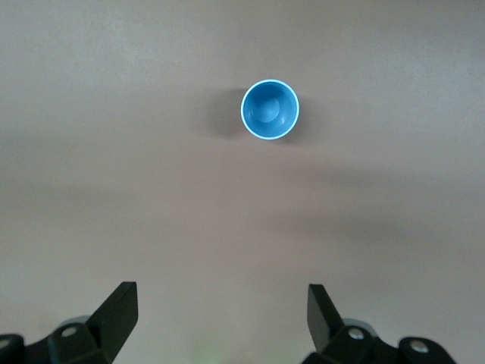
The gripper needs to line up with the cup at x=270, y=105; what side-to-side move does that take in metres? No need to be exact. Answer in JSON. Count right as positive.
Answer: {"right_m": 0.06}
How much up-down offset separates the cup at x=270, y=105 from the TCP's approach line in the tool frame in metres? No need to be exact. Answer in JSON. Count down as positive.
Answer: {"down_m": -0.15}
How far does the TCP still need to travel forward to reach the level of the cup at x=270, y=105 in metres? No need to be exact. Answer in JSON.
Answer: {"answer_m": 0.35}
